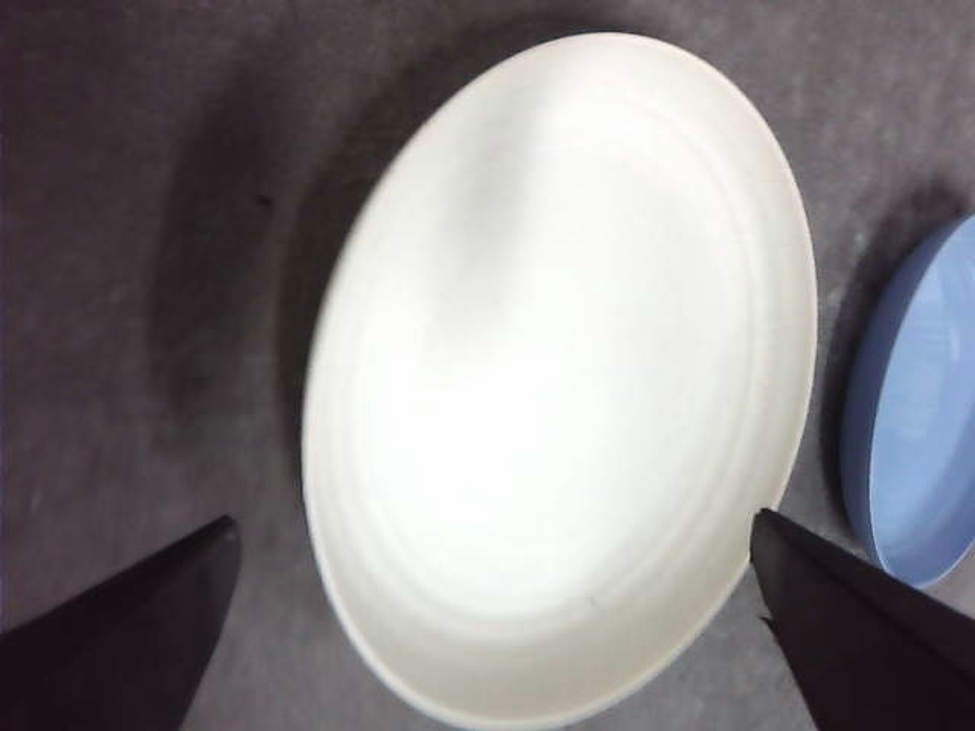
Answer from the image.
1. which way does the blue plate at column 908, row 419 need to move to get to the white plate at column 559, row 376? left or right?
left
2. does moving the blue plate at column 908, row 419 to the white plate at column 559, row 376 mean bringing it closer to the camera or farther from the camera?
closer
